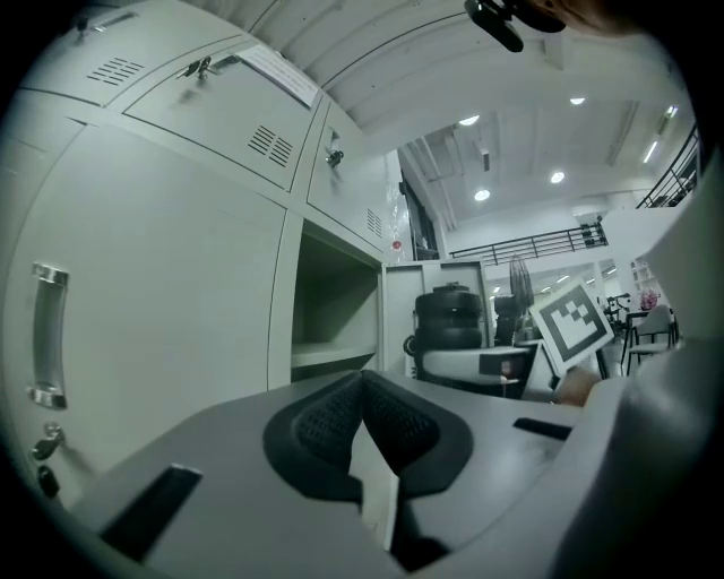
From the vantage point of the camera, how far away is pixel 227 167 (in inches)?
5.90

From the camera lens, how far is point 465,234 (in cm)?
600.9

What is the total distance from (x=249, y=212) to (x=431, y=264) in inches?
15.35

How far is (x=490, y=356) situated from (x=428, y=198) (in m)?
5.96

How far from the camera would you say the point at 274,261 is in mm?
199

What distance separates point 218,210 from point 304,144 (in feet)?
0.74

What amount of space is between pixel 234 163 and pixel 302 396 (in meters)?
0.26

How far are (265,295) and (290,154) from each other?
23.9 cm

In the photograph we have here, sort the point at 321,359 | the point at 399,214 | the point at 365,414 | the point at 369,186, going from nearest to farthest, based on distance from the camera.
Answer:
the point at 365,414 → the point at 321,359 → the point at 369,186 → the point at 399,214

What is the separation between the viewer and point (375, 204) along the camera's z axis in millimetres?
456

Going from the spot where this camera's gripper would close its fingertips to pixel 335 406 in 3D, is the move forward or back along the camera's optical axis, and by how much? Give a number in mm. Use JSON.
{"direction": "back", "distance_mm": 31}

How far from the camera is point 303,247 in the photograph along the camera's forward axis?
325mm

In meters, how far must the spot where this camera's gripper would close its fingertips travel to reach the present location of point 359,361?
0.39

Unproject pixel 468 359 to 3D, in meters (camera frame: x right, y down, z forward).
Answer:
(0.097, 0.064, 0.135)

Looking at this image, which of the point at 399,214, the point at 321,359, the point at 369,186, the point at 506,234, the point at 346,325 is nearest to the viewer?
the point at 321,359

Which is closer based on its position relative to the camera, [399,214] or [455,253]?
[399,214]

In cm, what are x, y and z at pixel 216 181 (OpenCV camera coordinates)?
(-16.6, -12.3, 14.0)

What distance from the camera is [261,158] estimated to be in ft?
0.62

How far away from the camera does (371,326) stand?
481mm

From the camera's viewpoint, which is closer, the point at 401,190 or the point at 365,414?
the point at 365,414

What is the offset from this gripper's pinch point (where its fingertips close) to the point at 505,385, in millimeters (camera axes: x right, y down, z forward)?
(121, 34, 6)

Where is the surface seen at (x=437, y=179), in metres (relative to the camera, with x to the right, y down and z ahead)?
(2.241, -3.308, 4.383)

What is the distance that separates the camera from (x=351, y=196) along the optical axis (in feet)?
1.19

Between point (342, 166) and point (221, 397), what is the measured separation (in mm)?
463

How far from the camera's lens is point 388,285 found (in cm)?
43.9

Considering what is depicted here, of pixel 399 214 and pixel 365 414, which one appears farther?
pixel 399 214

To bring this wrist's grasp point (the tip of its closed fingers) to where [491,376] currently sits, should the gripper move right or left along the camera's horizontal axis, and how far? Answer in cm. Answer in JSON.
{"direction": "right", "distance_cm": 10.6}
